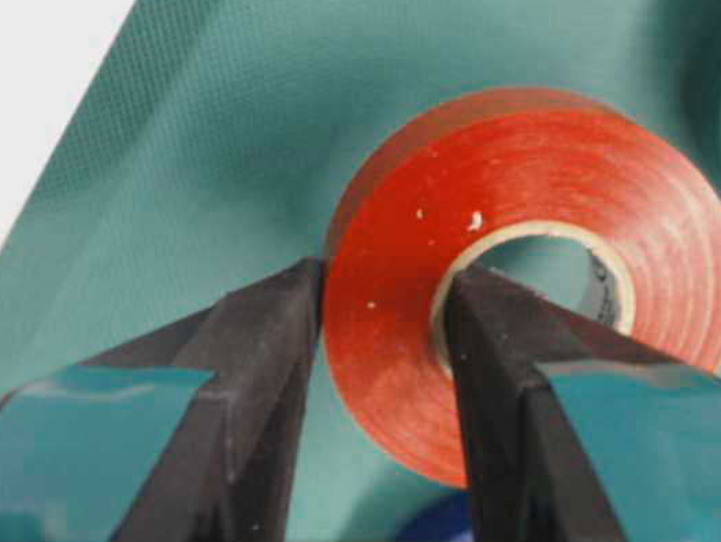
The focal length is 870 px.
Estimate the distance that separates the point at (671, 197) and the point at (538, 54). [millimeters]
about 67 millimetres
Tell which is farther away: the point at (315, 108) or the point at (34, 461).
the point at (315, 108)
Camera distance of the point at (140, 259)? [millimeters]
about 181 millimetres
What's farther from the viewpoint: the point at (37, 125) or the point at (255, 121)?
the point at (255, 121)
